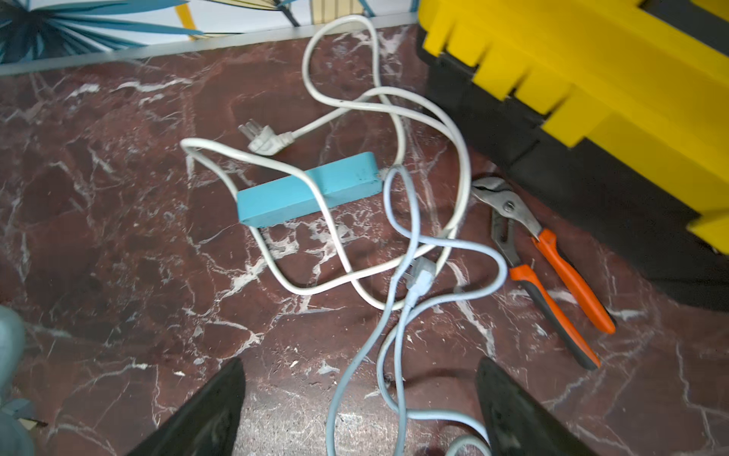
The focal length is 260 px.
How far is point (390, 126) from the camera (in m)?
0.32
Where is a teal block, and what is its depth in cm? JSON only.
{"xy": [279, 200], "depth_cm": 27.1}
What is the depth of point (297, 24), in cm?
37.5
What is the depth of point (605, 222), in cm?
23.0
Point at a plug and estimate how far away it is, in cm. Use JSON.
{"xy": [267, 143], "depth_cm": 31.2}
